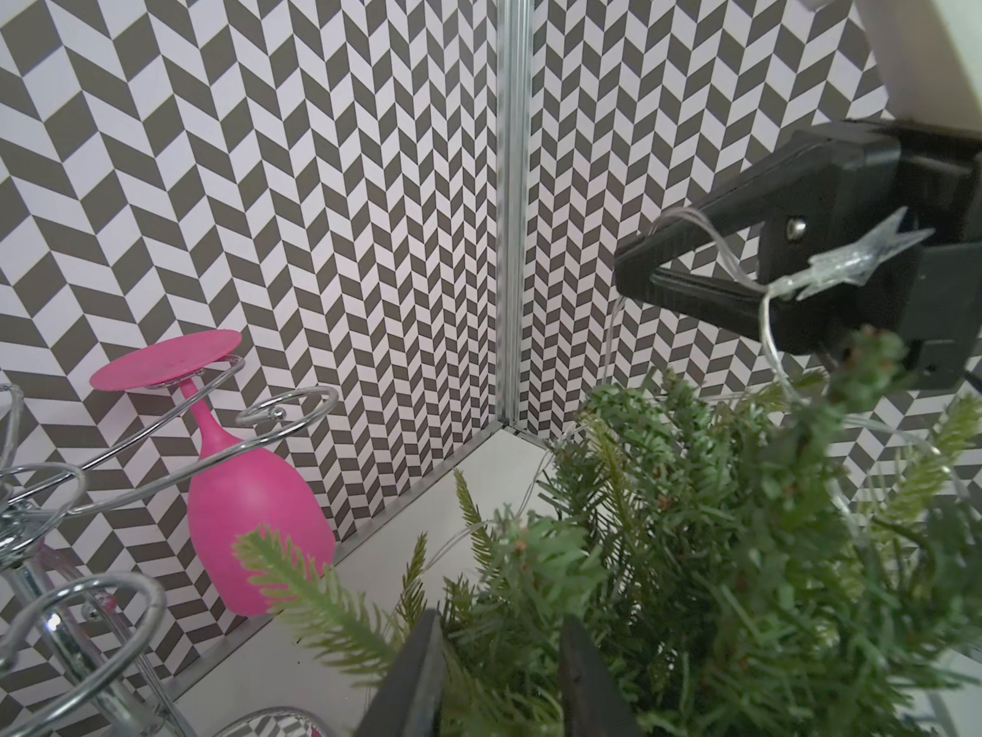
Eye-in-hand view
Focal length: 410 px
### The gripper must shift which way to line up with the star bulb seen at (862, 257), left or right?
Right

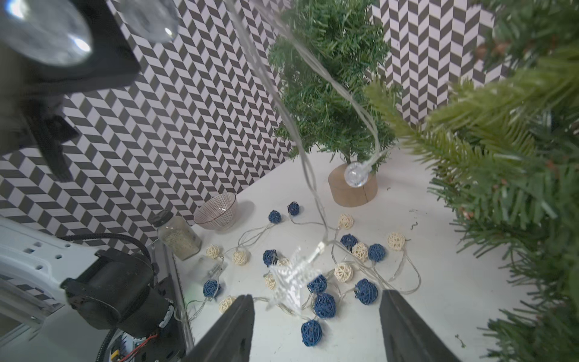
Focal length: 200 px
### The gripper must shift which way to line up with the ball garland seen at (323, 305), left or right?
Right

